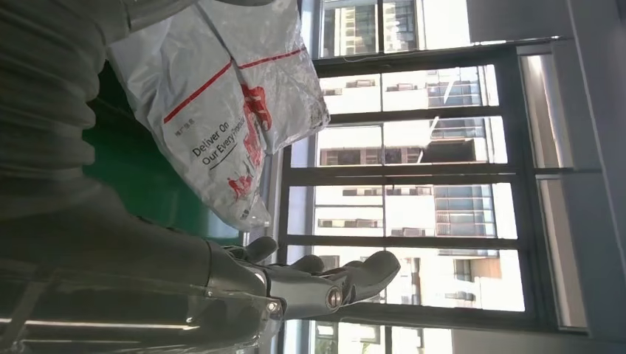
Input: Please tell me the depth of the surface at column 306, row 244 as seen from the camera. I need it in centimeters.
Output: 242.2cm.
